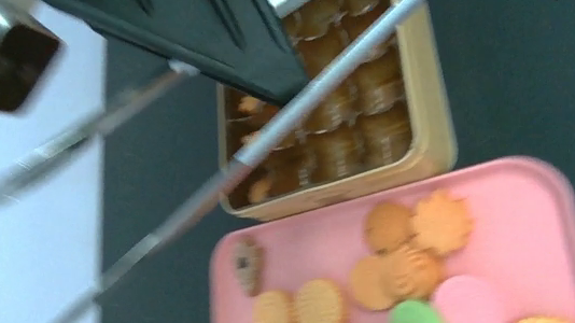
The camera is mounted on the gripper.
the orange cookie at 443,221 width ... 3.8 cm
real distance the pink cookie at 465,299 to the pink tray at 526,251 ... 4.6 cm
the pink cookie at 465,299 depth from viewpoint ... 29.4 cm
